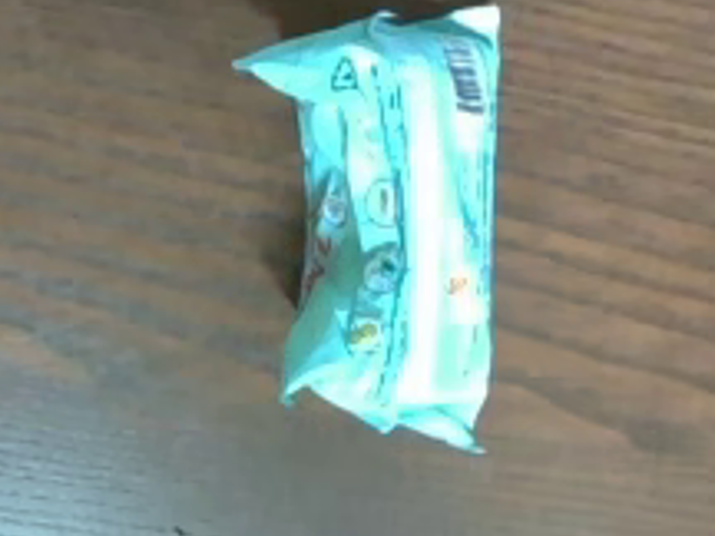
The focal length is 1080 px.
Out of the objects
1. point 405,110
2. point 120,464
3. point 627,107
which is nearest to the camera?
point 405,110

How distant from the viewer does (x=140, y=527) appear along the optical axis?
315mm

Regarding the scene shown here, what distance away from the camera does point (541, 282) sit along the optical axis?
338 millimetres

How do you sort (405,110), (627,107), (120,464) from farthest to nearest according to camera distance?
(627,107), (120,464), (405,110)

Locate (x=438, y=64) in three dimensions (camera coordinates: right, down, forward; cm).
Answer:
(2.1, -5.5, 29.3)

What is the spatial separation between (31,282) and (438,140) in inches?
4.85

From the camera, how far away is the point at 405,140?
0.287m

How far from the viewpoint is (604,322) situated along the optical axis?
34.3cm

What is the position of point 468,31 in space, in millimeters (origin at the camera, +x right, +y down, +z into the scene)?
(31, -69, 315)

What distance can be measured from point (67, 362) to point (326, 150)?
9.7cm

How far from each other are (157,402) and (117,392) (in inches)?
0.47

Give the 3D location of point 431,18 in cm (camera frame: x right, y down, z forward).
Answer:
(2.2, -7.6, 32.9)

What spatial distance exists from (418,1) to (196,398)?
137 millimetres

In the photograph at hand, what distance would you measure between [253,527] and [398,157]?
0.119m

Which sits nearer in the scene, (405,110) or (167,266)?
(405,110)

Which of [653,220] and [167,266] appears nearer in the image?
[167,266]

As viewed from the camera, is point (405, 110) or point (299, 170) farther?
point (299, 170)

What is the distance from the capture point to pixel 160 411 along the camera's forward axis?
31.5 centimetres

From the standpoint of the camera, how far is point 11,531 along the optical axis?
1.007 ft

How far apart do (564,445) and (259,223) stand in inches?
4.46

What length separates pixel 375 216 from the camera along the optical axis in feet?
0.947

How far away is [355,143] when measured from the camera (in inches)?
11.32

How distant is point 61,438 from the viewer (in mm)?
309
